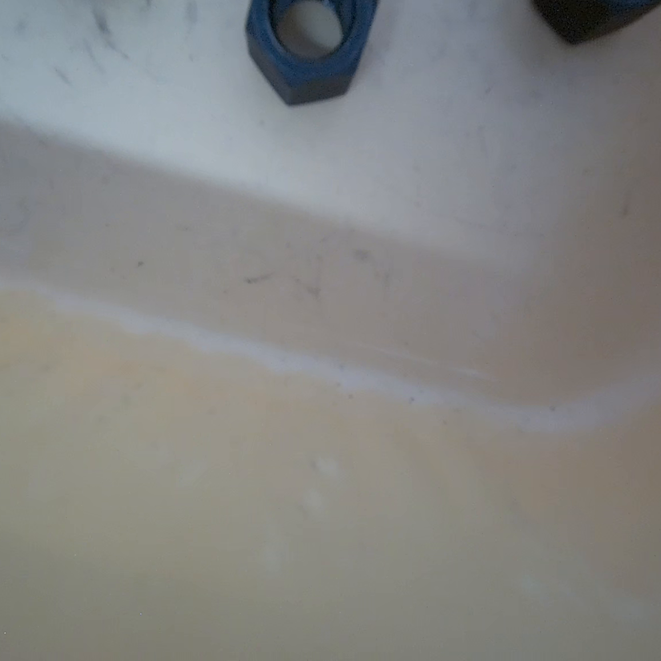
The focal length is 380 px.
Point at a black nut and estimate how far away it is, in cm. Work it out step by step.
Pixel: (304, 79)
Edges: (248, 40), (366, 40)
Size in pixels = 366 − 248 = 118 px
Physical size ≈ 2.1 cm
Depth = focal length × physical size / size in pixels = 380 × 2.1 / 118 = 6.8 cm
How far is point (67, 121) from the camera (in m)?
0.08
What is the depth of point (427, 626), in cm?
4.4
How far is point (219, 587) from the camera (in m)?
0.04
